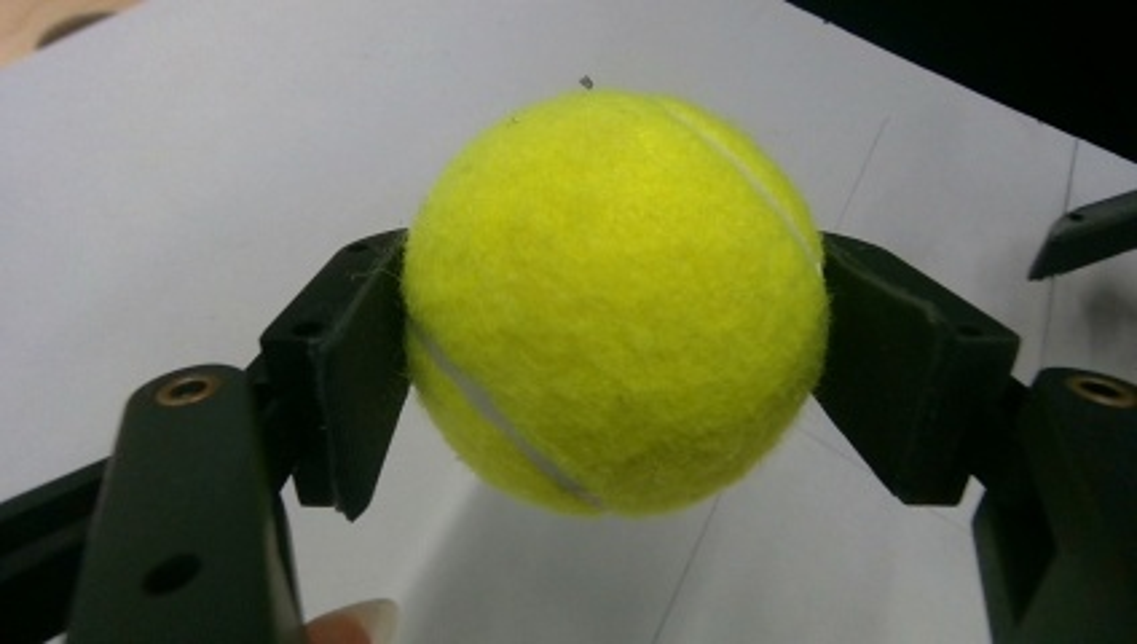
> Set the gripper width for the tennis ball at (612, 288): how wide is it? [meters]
0.066 m
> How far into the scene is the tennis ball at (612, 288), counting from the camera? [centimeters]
7.7 cm
